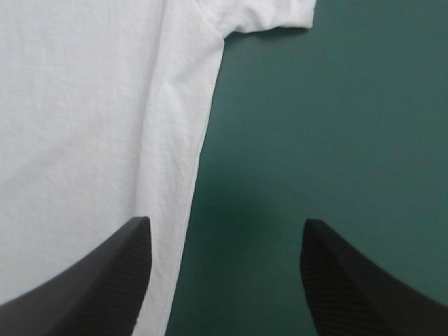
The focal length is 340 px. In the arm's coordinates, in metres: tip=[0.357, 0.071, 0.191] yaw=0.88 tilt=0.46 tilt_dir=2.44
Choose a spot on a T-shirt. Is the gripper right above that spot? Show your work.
T-shirt: at (108, 80)
Where the gripper would land: (223, 216)
Gap right in the picture ~ -0.078 m
Gap up in the picture ~ 0.088 m
Picture right, in the arm's axes = (cos(yaw), sin(yaw)) = (cos(0.88), sin(0.88)) = (0.637, 0.771)
Picture up, in the arm's axes = (-sin(yaw), cos(yaw)) = (-0.771, 0.637)
Move = gap right * picture right + gap up * picture up = -0.078 * (0.637, 0.771) + 0.088 * (-0.771, 0.637) = (-0.118, -0.004) m
Target = tip + move = (0.357, 0.071) + (-0.118, -0.004) = (0.239, 0.067) m
Distance to move = sqrt((-0.118)**2 + (-0.004)**2) = 0.118 m
Lined up (within 0.02 m)? 0.118 >= 0.02, so no
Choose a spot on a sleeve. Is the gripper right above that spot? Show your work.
Sleeve: at (229, 15)
Where the gripper would land: (223, 216)
Gap right in the picture ~ 0.001 m
Gap up in the picture ~ 0.136 m
Picture right, in the arm's axes = (cos(yaw), sin(yaw)) = (cos(0.88), sin(0.88)) = (0.637, 0.771)
Picture up, in the arm's axes = (-sin(yaw), cos(yaw)) = (-0.771, 0.637)
Move = gap right * picture right + gap up * picture up = 0.001 * (0.637, 0.771) + 0.136 * (-0.771, 0.637) = (-0.104, 0.087) m
Target = tip + move = (0.357, 0.071) + (-0.104, 0.087) = (0.253, 0.158) m
Distance to move = sqrt((-0.104)**2 + 0.087**2) = 0.136 m
Lined up (within 0.02 m)? 0.136 >= 0.02, so no
